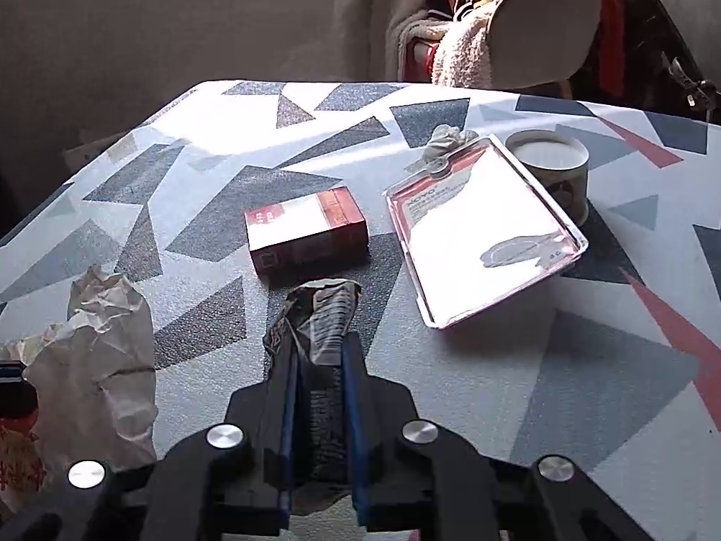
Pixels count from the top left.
Q1. Turning the photo upside down by spinning it 180 degrees, on which side would the round white-lidded tub at (550, 159) appear, left or right?
A1. Left

Q2. If a sensor reports each object's distance from the lens in meters, which reading would be higher, the black foil snack wrapper at (320, 326) or the white tissue wad at (447, 136)?
A2. The white tissue wad

Q3. Numbering them 1 and 2 from the left in this photo, which gets number 1, the pink-rimmed blister pack at (482, 229) or the black foil snack wrapper at (320, 326)?
A3. The black foil snack wrapper

Q4. Does moving the round white-lidded tub at (550, 159) to the image centre require decreasing its x-coordinate?
A4. Yes

Q5. If I poke the pink-rimmed blister pack at (482, 229) on its left side, will it slide toward the centre of the photo?
A5. No

